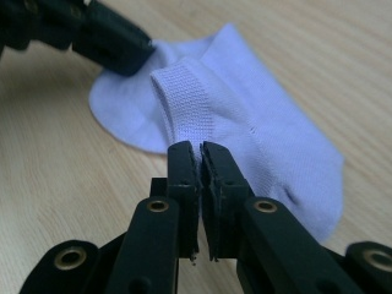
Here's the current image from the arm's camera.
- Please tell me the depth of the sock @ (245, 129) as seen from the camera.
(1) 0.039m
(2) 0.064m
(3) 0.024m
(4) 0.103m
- (4) 0.103m
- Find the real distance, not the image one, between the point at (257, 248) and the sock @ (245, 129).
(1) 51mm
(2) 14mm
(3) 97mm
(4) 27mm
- (1) 51mm
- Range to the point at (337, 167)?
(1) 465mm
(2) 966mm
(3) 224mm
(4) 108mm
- (4) 108mm
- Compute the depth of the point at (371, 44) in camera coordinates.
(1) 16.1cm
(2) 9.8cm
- (1) 16.1cm
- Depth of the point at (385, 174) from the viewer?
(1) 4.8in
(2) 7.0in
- (1) 4.8in
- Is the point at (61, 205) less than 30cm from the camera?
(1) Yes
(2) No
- (1) Yes
